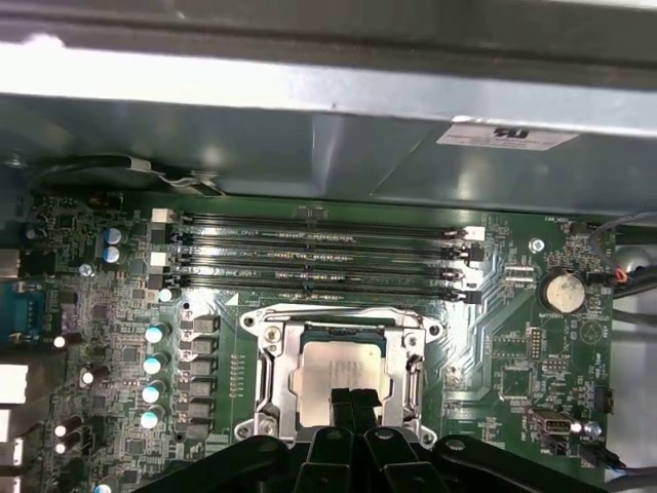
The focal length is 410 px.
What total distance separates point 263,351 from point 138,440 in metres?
0.08

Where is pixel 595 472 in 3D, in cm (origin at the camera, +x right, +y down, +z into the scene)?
(14.2, 11.7, 21.2)

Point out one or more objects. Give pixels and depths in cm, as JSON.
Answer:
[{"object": "chip", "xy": [334, 379], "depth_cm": 19.8}]

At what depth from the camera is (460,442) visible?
0.11 metres

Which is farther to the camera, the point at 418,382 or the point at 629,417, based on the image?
the point at 629,417

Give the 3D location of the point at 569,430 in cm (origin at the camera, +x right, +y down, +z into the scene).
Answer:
(11.9, 8.8, 19.8)

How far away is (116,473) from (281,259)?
0.14 metres

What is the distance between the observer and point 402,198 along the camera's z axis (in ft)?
0.66

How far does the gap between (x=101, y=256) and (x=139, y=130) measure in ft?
0.34

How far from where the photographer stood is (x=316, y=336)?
201 mm

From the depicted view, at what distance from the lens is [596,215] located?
0.20m

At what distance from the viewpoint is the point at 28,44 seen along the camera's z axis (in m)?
0.06

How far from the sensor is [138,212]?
0.20m

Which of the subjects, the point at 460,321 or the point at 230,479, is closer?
the point at 230,479

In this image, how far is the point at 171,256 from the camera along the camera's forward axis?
0.19m

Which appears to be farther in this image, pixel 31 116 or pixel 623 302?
pixel 623 302

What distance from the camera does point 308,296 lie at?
206mm

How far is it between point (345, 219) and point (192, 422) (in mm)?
126
